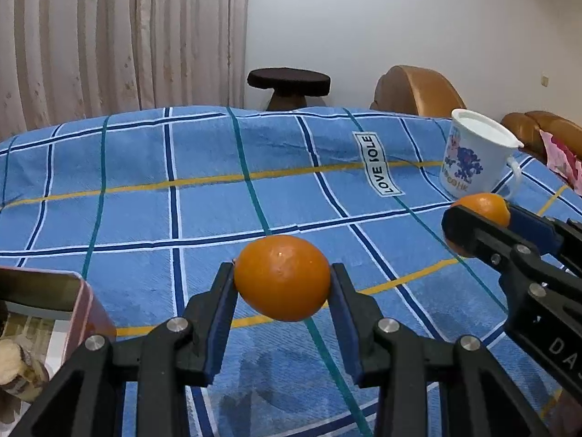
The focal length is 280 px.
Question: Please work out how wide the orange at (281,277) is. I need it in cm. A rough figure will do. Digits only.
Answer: 4

